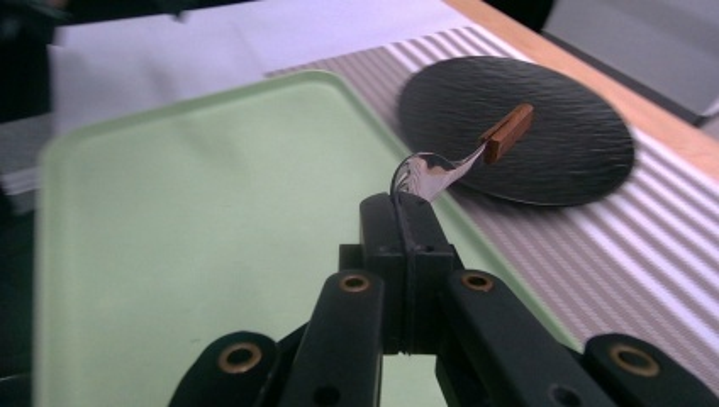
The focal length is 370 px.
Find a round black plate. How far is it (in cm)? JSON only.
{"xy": [550, 128], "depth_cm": 34.1}
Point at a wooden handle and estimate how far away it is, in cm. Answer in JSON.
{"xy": [507, 133], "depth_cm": 19.0}
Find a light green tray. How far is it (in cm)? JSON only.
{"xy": [170, 221], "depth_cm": 26.7}
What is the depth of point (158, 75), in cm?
38.7
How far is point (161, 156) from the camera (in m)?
0.308
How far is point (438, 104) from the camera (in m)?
0.352
